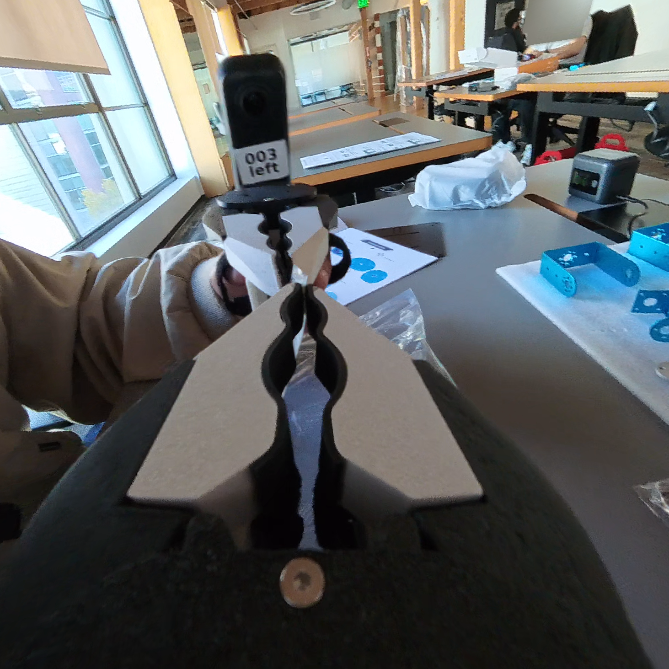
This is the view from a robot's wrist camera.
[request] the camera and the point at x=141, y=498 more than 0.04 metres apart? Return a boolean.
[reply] true
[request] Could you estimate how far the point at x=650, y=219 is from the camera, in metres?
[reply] 0.494
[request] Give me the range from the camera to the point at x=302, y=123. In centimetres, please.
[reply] 276.6
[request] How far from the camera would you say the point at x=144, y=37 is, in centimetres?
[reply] 372.3
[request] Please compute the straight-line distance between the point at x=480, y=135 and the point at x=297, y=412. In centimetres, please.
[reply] 114.7
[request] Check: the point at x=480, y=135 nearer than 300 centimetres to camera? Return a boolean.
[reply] true
